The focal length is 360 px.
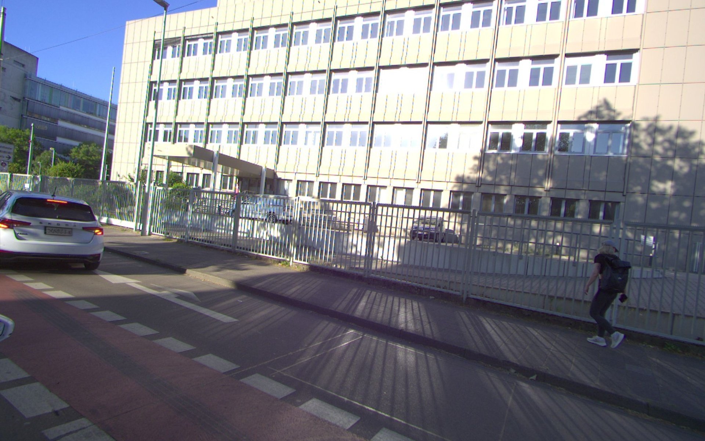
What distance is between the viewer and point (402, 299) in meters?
7.79

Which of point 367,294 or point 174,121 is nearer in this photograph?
point 367,294

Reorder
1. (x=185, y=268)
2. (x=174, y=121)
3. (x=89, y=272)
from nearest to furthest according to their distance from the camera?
1. (x=89, y=272)
2. (x=185, y=268)
3. (x=174, y=121)

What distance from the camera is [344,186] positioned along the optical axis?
32484mm

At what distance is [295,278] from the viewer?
29.4ft

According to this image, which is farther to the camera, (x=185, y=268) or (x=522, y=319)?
(x=185, y=268)

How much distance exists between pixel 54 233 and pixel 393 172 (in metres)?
25.8

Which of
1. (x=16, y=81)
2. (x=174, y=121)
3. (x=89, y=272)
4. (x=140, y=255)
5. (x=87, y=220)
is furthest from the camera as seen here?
(x=16, y=81)

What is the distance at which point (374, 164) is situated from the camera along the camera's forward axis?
31153 mm

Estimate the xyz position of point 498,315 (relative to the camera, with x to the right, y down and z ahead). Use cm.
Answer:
(283, 161, 710)

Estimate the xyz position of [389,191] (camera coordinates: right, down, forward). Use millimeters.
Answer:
(2944, -3124, 30469)

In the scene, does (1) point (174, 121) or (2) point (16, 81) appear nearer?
(1) point (174, 121)

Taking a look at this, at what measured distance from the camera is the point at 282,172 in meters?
34.6

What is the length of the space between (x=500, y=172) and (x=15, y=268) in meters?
27.3

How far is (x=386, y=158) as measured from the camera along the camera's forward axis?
30.7 m

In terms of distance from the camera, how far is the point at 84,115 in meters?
76.3

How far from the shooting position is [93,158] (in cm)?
7059

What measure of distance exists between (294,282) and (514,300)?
4.75 m

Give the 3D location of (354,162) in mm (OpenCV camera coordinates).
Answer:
(25, -5700, 31873)

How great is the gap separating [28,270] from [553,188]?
28.0 m

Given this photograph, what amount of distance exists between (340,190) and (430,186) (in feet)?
26.4

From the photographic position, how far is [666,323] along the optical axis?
6.35 m

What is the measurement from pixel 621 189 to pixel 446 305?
23.3 meters
